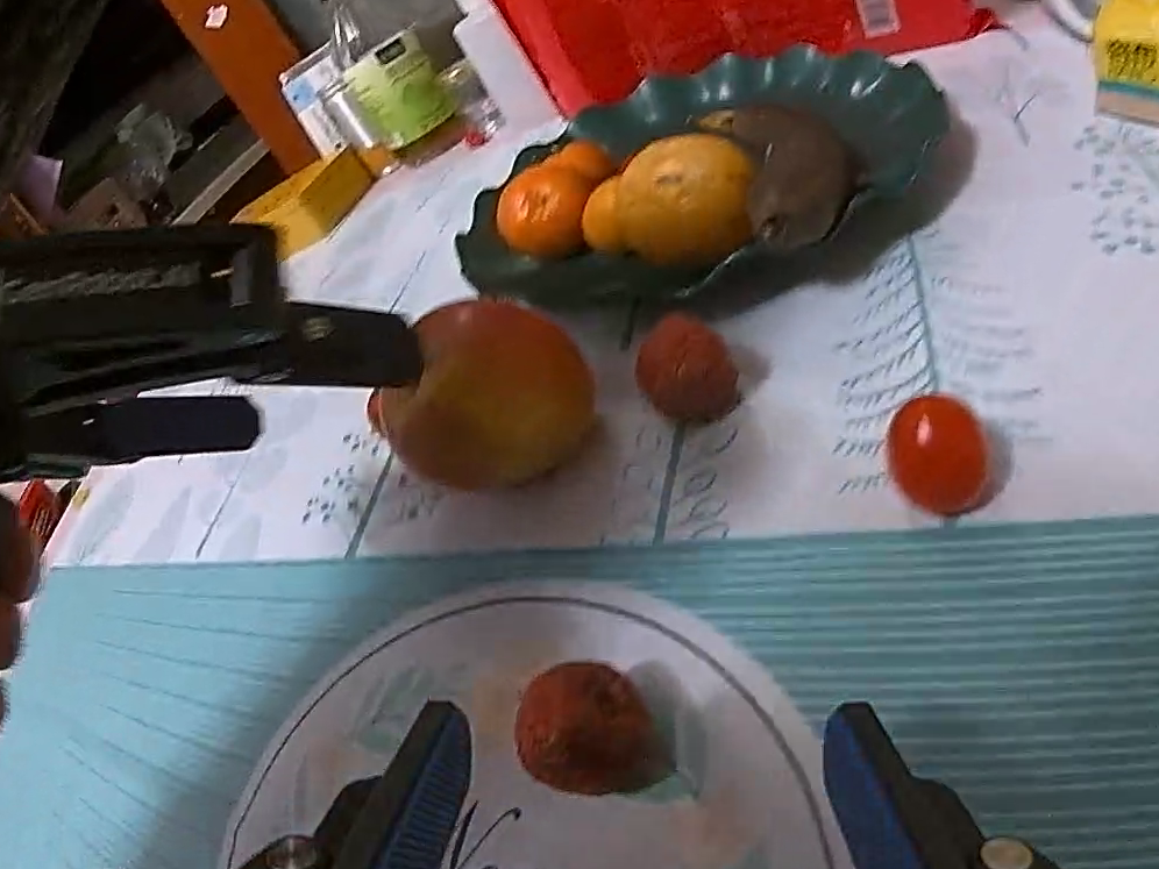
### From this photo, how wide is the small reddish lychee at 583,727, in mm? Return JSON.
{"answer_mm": 33}

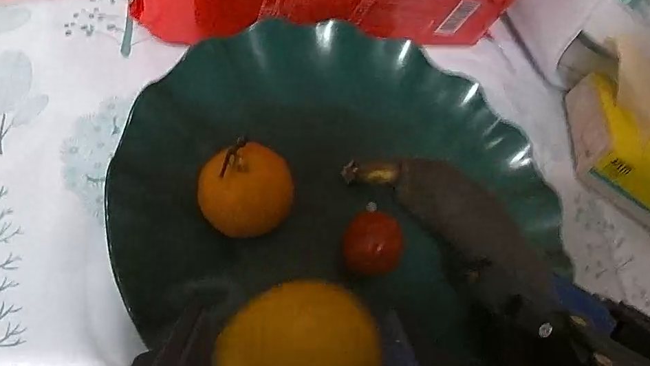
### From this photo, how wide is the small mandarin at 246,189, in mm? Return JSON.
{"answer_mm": 41}

